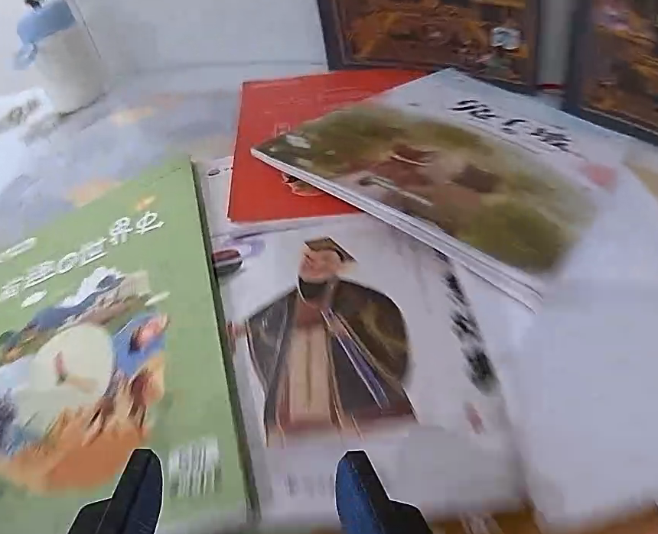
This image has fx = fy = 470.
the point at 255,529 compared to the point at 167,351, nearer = point at 255,529
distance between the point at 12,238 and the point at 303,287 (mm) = 240
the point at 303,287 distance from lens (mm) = 205
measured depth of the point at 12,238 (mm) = 294
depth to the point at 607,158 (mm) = 286
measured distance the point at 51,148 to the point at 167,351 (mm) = 336
